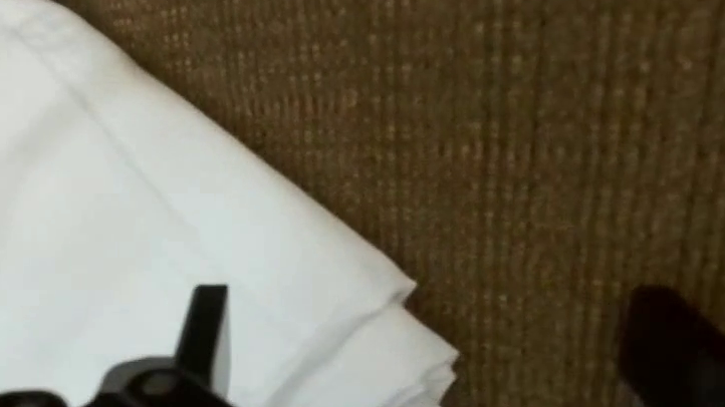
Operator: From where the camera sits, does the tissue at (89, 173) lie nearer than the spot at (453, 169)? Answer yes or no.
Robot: no
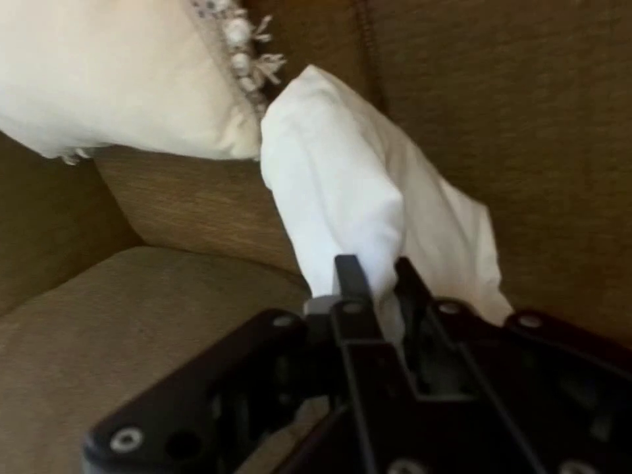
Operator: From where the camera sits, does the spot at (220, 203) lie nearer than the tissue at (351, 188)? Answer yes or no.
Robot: no
